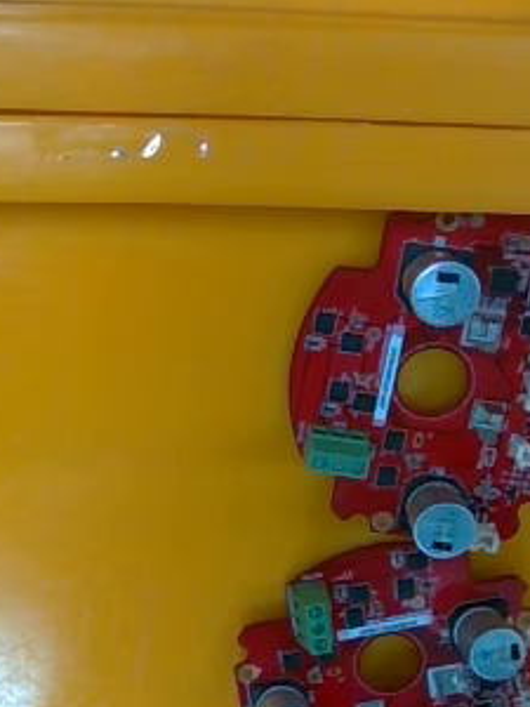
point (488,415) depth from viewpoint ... 25.5 cm
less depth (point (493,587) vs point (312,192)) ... point (312,192)
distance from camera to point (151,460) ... 25.5 cm
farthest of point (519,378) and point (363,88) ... point (519,378)
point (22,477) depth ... 25.0 cm
